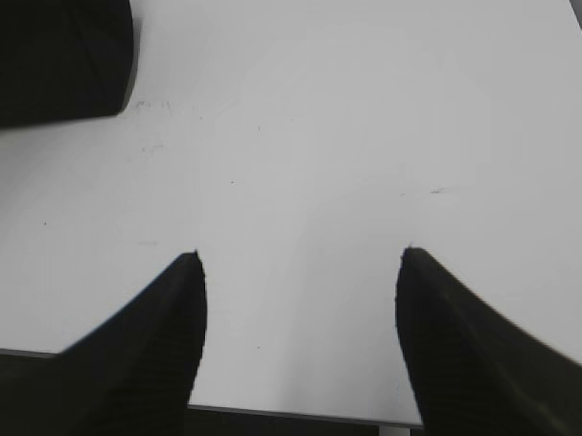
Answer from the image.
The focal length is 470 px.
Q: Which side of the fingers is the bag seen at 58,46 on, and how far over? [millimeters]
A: 195 mm to the left
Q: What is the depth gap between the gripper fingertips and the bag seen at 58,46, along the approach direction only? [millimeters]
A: About 306 mm
